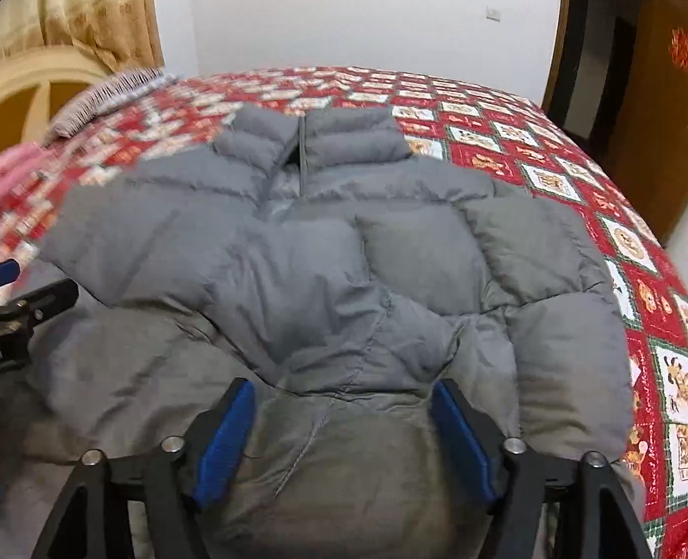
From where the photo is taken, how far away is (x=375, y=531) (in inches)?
2.96

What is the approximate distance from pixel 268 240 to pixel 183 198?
0.352 ft

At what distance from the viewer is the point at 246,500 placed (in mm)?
81

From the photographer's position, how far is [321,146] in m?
0.250

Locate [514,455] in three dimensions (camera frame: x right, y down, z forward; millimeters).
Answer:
(45, 45, 61)

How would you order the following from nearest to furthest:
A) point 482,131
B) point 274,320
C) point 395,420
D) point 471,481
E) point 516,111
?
point 471,481 → point 395,420 → point 274,320 → point 482,131 → point 516,111

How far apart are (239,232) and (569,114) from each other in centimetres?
405.7

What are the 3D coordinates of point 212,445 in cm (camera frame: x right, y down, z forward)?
(-3.5, 4.4, 6.8)

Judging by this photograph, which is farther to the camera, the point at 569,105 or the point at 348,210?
the point at 569,105

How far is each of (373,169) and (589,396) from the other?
221 mm

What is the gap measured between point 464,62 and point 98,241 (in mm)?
2079

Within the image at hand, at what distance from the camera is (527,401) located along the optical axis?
104 millimetres

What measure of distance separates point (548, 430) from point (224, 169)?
28.5 centimetres

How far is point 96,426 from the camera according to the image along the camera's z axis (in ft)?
0.285

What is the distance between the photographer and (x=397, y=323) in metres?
0.127

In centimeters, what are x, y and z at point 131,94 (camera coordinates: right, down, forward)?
(-86.2, -78.5, 85.1)

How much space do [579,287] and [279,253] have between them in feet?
0.526

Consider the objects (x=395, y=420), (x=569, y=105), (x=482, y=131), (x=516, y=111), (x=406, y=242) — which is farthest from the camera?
(x=569, y=105)

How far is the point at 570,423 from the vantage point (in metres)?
0.092

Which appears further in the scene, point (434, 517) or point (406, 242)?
point (406, 242)

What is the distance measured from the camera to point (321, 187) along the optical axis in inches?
9.02

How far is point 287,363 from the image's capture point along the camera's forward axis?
0.409ft
